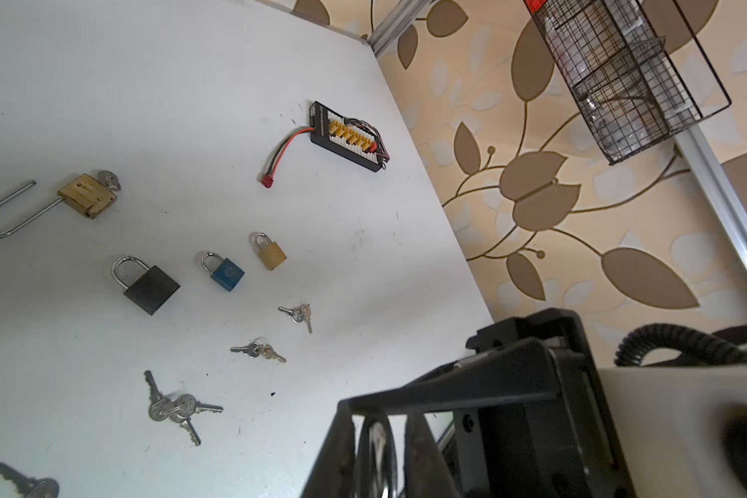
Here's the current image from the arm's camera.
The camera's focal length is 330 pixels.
Ranking the objects by how close they appear to the image's bottom edge, closest first, does the silver key bunches seen at (175, 408) rank above the spare padlocks seen at (150, 283)?
Answer: yes
Were the photo reflected across its horizontal midline, where would the spare padlocks seen at (150, 283) end up, left or right?
Answer: left
To set a cup down as far from the silver key bunches seen at (175, 408) as possible, which side of the image should it go on, left or right?
Answer: right
If a grasp were aimed at the exact centre of this view, on which side of the gripper would the silver key bunches seen at (175, 408) be, right or left?
Answer: left
Would a small rightward step of the gripper, as seen by the wrist camera, shrink its side-to-side gap to the spare padlocks seen at (150, 283)?
Answer: no
